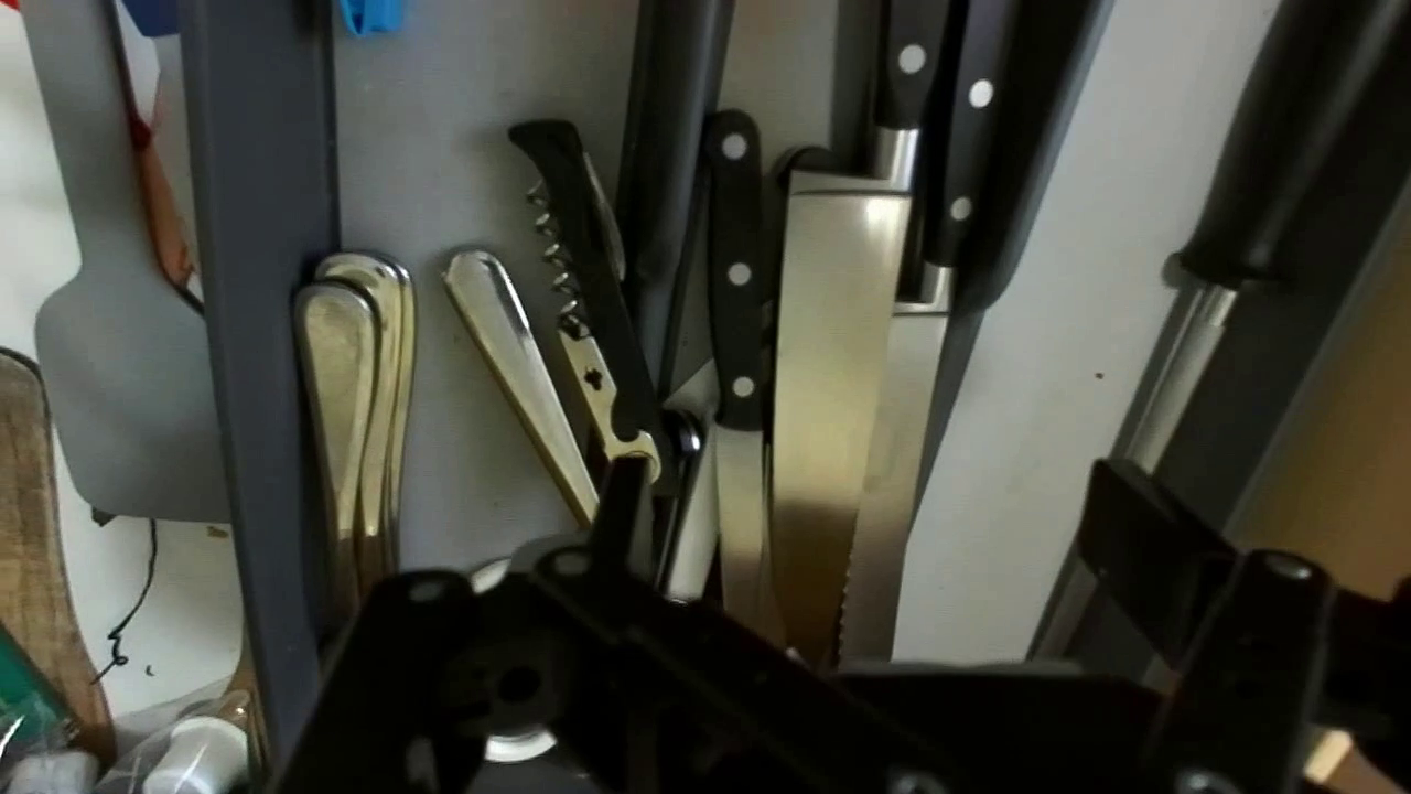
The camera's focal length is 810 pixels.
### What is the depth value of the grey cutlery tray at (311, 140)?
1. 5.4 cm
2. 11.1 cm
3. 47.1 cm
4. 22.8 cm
4.

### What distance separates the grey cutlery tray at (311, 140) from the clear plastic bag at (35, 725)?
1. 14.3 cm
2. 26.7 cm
2.

